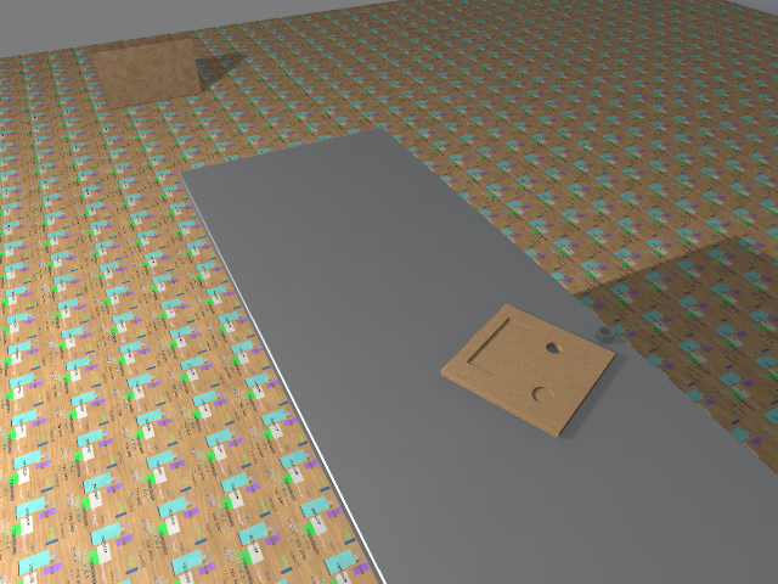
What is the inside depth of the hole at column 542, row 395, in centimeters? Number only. 0.3
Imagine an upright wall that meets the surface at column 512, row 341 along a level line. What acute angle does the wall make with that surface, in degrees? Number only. 89
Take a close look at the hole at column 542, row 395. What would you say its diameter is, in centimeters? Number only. 3.1
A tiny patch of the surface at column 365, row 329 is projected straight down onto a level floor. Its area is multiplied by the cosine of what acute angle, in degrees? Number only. 0
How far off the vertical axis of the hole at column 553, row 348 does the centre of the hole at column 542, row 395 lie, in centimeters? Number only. 10.1
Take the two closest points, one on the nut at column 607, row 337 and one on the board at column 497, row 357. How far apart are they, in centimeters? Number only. 1.7
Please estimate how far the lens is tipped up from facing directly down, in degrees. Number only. 51
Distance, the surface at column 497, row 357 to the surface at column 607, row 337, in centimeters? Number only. 17.7
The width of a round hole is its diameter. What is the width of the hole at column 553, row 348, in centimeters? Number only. 2.4
